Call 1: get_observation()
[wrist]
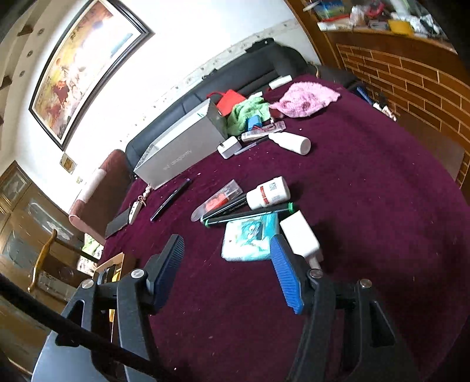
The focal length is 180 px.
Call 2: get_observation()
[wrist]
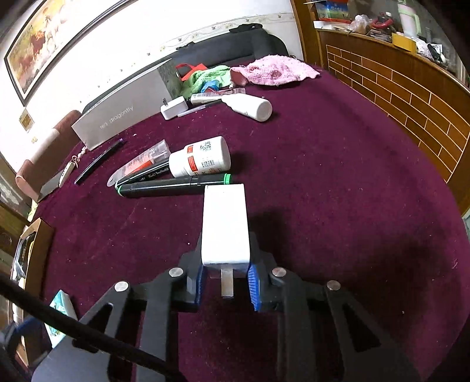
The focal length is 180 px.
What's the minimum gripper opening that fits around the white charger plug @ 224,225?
It measures about 24 mm.
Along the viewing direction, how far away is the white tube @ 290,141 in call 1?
278 mm from the camera.
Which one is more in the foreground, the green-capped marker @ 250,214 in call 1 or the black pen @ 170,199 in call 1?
the green-capped marker
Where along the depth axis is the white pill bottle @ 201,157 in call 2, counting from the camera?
158 mm, roughly.
